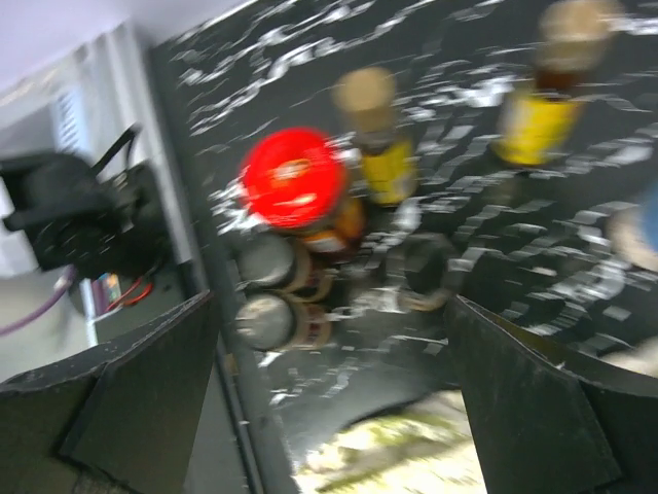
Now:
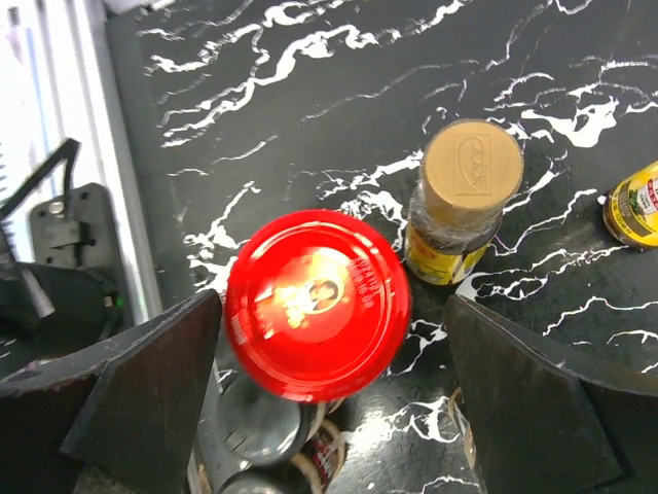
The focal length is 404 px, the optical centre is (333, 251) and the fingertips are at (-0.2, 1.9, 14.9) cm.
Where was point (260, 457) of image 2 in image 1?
[268, 281]
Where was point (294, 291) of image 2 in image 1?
[283, 169]
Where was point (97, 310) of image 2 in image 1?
[150, 245]
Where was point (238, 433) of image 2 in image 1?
[254, 269]
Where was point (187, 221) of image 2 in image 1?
[215, 182]
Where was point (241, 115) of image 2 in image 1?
[249, 107]
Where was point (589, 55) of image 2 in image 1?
[493, 44]
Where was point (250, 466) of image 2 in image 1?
[261, 287]
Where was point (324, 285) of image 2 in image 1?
[299, 163]
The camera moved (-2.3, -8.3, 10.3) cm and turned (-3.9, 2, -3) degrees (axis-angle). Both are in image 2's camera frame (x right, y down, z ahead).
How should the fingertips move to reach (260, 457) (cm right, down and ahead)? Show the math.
Same point in image 1: (268, 281)
Lens distortion: small
Corrected for the turn = (268, 281) rotated by (3.9, -2, 3) degrees = (253, 250)
Parallax in y = 250 − 457 = -207 px
Pixels from centre = 250 − 251 = -1 px
Depth = (focal length × move down − pixels from centre × move ahead) / parallax = (404 × (-8.3) − (-1) × 10.3) / (-207) = (-3353.2 − (-10.3)) / (-207) = -3342.9 / (-207) = 16.1 cm
Right of the camera = (x − centre x) × depth / focal length = (260 − 333) × 16.1 / 404 = -2.9 cm
Down from the camera = (y − centre y) × depth / focal length = (457 − 251) × 16.1 / 404 = 8.2 cm
From the fingertips = (right, down, depth) − fingertips = (-2.9, 8.2, 16.1) − (-0.2, 1.9, 14.9) = (-2.7, 6.3, 1.2) cm
Would closing now pinch that exact spot? no
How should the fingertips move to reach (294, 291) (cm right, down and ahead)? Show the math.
Same point in image 1: (283, 169)
Lens distortion: small
Corrected for the turn = (283, 169) rotated by (3.9, -2, 3) degrees = (273, 137)
Parallax in y = 137 − 291 = -154 px
Pixels from centre = 137 − 251 = -114 px
Depth = (focal length × move down − pixels from centre × move ahead) / parallax = (404 × (-8.3) − (-114) × 10.3) / (-154) = (-3353.2 − (-1174.2)) / (-154) = -2179 / (-154) = 14.1 cm
Right of the camera = (x − centre x) × depth / focal length = (294 − 333) × 14.1 / 404 = -1.4 cm
Down from the camera = (y − centre y) × depth / focal length = (291 − 251) × 14.1 / 404 = 1.4 cm
From the fingertips = (right, down, depth) − fingertips = (-1.4, 1.4, 14.1) − (-0.2, 1.9, 14.9) = (-1.2, -0.5, -0.8) cm
Would closing now pinch that exact spot? yes
